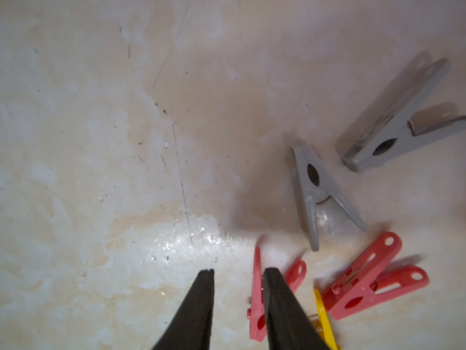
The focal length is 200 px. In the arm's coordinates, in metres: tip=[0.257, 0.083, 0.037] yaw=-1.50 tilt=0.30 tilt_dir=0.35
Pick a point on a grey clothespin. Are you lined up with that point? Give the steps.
Grey clothespin: at (318, 187)
Spot straight below the gripper: (248, 251)
Error right in the image ≈ 0.036 m
Error up in the image ≈ 0.043 m
Image right, in the arm's axes = (cos(yaw), sin(yaw)) = (cos(-1.50), sin(-1.50)) = (0.071, -0.997)
Image up, in the arm's axes = (-sin(yaw), cos(yaw)) = (0.997, 0.071)
Move = error right · image right + error up · image up = 0.036 · (0.071, -0.997) + 0.043 · (0.997, 0.071) = (0.045, -0.033) m
New position = tip + move = (0.257, 0.083) + (0.045, -0.033) = (0.302, 0.050) m
Length of the move = √(0.045² + (-0.033)²) = 0.056 m
Lined up (within 0.02 m)? 0.056 ≥ 0.02, so no
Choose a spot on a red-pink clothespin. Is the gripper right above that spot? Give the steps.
Red-pink clothespin: at (294, 276)
Spot straight below the gripper: (248, 251)
Error right in the image ≈ 0.028 m
Error up in the image ≈ -0.010 m
Image right, in the arm's axes = (cos(yaw), sin(yaw)) = (cos(-1.50), sin(-1.50)) = (0.071, -0.997)
Image up, in the arm's axes = (-sin(yaw), cos(yaw)) = (0.997, 0.071)
Move = error right · image right + error up · image up = 0.028 · (0.071, -0.997) + (-0.010) · (0.997, 0.071) = (-0.008, -0.029) m
New position = tip + move = (0.257, 0.083) + (-0.008, -0.029) = (0.249, 0.054) m
Length of the move = √((-0.008)² + (-0.029)²) = 0.030 m
Lined up (within 0.02 m)? 0.030 ≥ 0.02, so no
